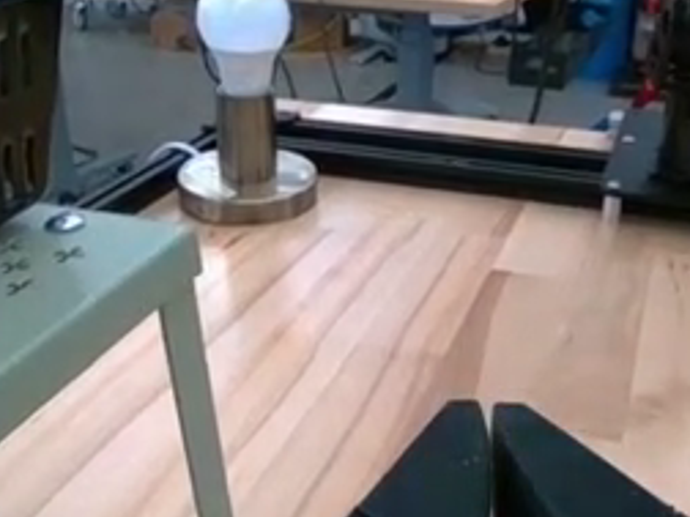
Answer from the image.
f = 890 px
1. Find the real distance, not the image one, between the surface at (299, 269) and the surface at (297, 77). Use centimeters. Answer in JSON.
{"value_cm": 294.0}
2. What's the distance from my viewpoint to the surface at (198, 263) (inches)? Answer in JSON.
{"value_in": 8.4}
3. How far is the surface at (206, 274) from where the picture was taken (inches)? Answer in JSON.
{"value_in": 21.1}
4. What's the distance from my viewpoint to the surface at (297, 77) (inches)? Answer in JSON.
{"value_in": 133.7}
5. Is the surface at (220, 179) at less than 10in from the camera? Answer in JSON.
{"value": false}
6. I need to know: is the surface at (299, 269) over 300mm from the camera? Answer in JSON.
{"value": true}
